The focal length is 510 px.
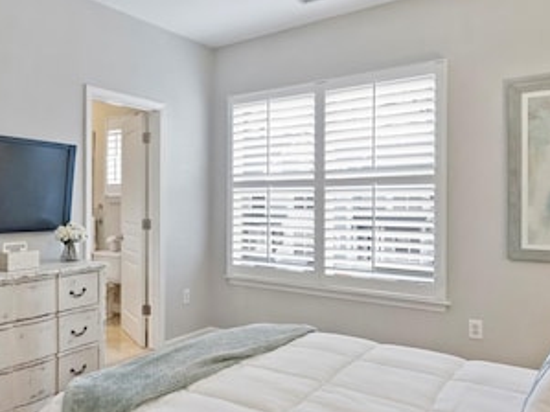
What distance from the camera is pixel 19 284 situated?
267 cm

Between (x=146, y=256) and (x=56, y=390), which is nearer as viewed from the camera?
(x=56, y=390)

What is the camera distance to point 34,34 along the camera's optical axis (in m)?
3.16

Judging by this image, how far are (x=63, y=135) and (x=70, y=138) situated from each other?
0.07 metres

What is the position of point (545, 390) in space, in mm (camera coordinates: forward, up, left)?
(1432, -470, -668)

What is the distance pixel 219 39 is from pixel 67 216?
223 centimetres

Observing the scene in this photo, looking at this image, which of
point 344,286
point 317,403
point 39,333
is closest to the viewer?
point 317,403

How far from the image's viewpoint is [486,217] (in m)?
3.68

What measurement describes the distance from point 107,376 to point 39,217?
1781 millimetres

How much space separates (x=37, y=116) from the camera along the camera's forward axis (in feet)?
10.5

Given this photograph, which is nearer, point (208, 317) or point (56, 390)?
point (56, 390)

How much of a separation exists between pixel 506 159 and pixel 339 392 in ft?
7.80

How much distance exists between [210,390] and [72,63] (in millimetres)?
2676

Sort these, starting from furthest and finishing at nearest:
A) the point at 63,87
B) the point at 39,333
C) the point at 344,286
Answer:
the point at 344,286 → the point at 63,87 → the point at 39,333

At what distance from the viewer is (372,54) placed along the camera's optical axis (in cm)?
405

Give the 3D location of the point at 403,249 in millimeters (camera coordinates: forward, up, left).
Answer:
(3914, -314, -897)

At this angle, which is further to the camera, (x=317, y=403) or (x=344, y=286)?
(x=344, y=286)

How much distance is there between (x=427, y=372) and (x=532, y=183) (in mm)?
1924

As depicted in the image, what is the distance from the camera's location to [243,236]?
467 cm

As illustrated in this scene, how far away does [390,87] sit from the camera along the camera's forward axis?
3945 millimetres

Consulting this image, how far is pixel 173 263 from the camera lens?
441 cm

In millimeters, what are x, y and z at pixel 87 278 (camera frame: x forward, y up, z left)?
(3104, -469, 1217)

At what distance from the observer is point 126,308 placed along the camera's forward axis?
15.3 feet
